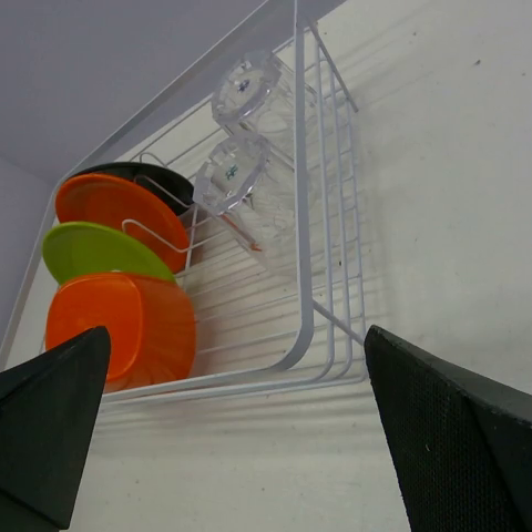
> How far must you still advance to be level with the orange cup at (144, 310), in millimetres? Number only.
102
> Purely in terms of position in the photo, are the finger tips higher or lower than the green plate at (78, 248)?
lower
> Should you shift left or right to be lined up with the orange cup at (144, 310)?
left
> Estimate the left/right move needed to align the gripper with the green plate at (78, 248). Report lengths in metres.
0.157 to the left
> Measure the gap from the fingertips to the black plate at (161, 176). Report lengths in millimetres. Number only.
334
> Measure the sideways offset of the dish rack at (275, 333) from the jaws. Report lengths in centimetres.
3.2 to the right
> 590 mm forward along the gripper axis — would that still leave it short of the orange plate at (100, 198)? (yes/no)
no
